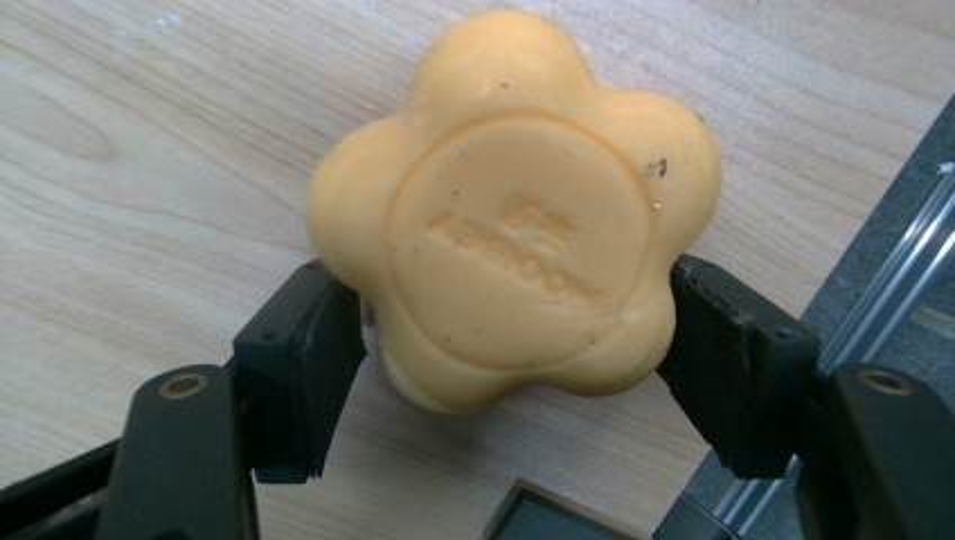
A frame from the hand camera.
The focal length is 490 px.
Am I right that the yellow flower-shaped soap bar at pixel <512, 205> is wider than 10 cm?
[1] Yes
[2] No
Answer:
[2]
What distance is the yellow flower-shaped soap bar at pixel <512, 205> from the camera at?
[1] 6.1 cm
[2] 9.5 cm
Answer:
[1]
